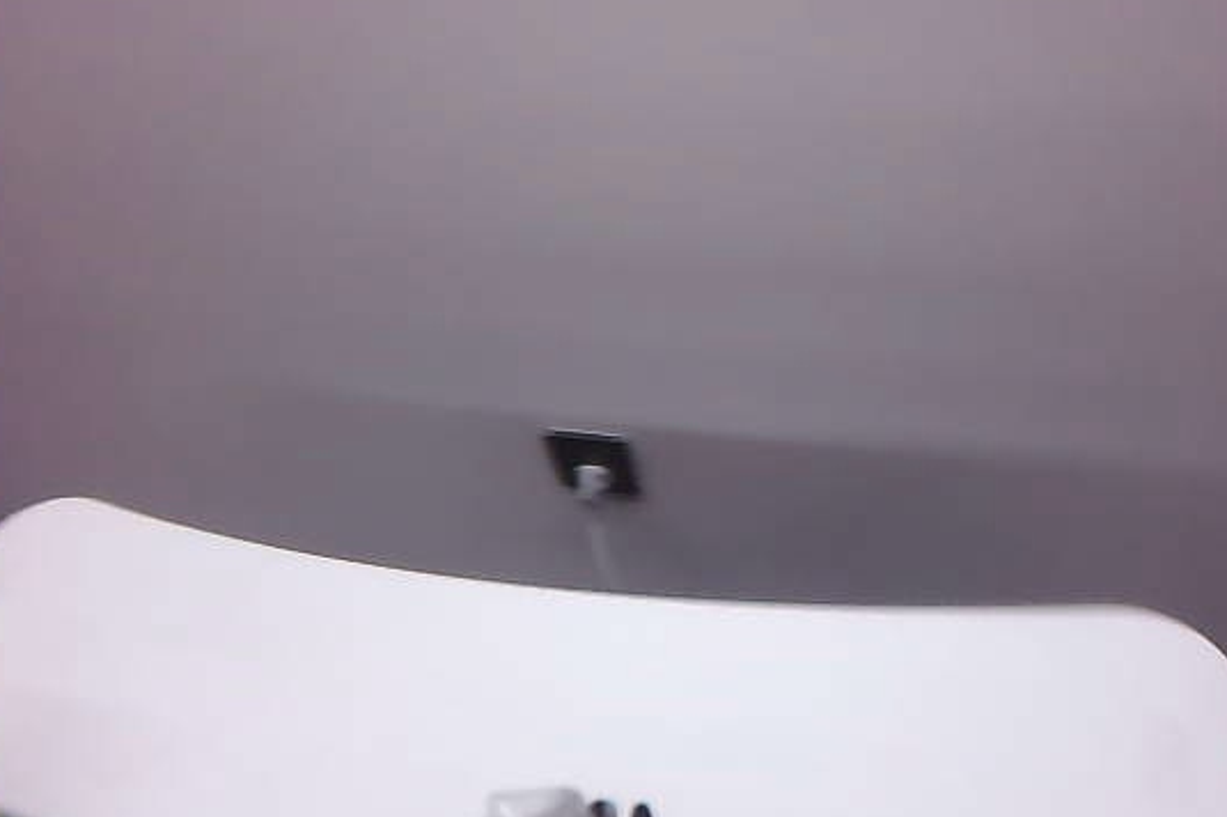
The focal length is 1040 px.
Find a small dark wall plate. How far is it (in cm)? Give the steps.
Location: (572, 446)
Edges: (551, 457), (635, 468)
Span in the image = √((635 - 551)² + (468 - 457)²) = 85 px
True span ≈ 8.7 cm
Depth = focal length · true span / span in the image = 1040 · 8.7 / 85 = 106.4 cm
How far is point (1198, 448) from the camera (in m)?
0.830
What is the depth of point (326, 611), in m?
0.582
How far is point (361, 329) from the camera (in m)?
0.978
